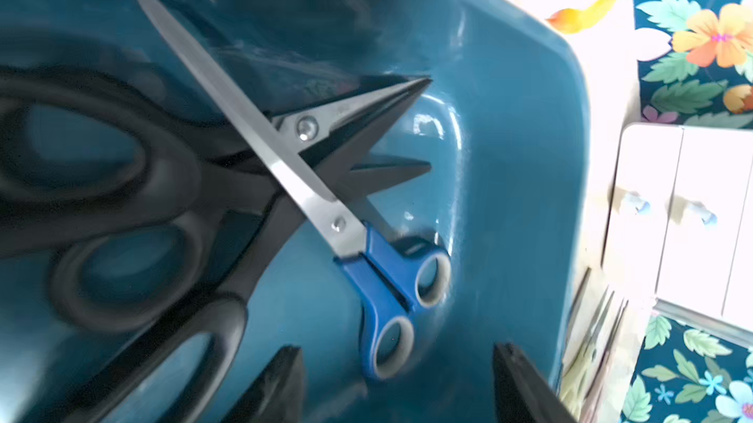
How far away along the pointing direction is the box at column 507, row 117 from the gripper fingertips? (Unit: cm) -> 8.3 centimeters
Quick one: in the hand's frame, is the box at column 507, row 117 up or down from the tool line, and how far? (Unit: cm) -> up by 3.4 centimeters
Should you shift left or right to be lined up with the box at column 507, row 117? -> right
